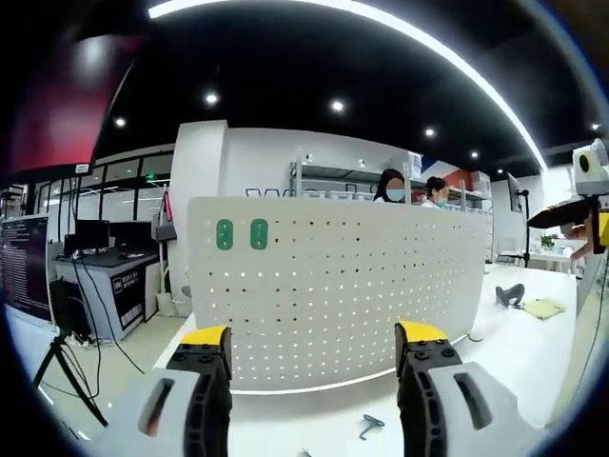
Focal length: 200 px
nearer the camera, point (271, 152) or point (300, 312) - Point (300, 312)
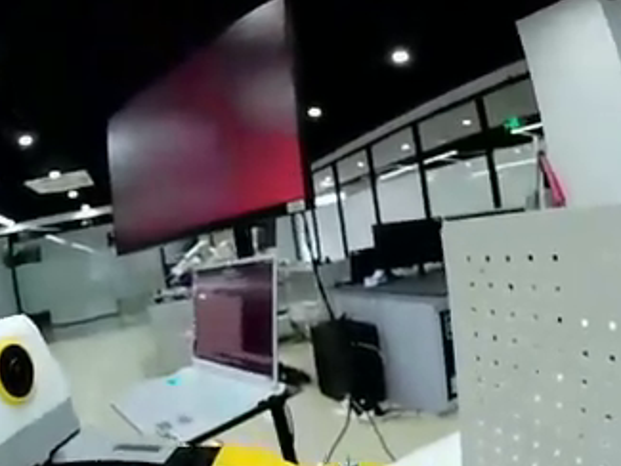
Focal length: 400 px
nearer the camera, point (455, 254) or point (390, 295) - Point (455, 254)
